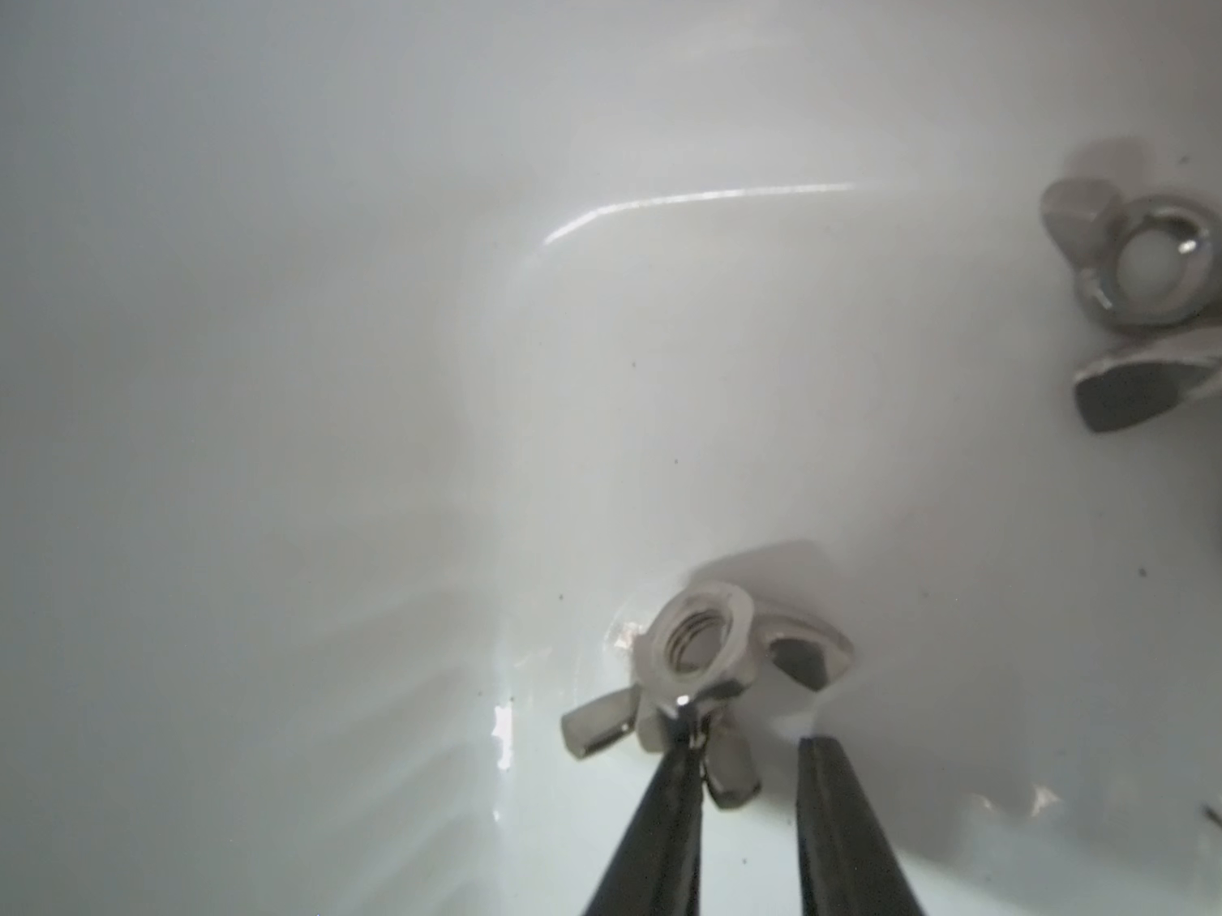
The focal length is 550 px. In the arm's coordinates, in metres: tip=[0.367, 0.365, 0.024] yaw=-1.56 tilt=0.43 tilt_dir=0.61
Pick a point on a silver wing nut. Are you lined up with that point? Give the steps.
Silver wing nut: at (697, 667)
Where the gripper would land: (715, 757)
Offset right in the image ≈ -0.004 m
Offset up in the image ≈ 0.013 m
Image right, in the arm's axes = (cos(yaw), sin(yaw)) = (cos(-1.56), sin(-1.56)) = (0.011, -1.000)
Image up, in the arm's axes = (-sin(yaw), cos(yaw)) = (1.000, 0.011)
Move = offset right * image right + offset up * image up = -0.004 * (0.011, -1.000) + 0.013 * (1.000, 0.011) = (0.013, 0.004) m
Target = tip + move = (0.367, 0.365) + (0.013, 0.004) = (0.380, 0.369) m
Distance to move = sqrt(0.013^2 + 0.004^2) = 0.014 m
Lined up (within 0.02 m)? 0.014 < 0.02, so yes
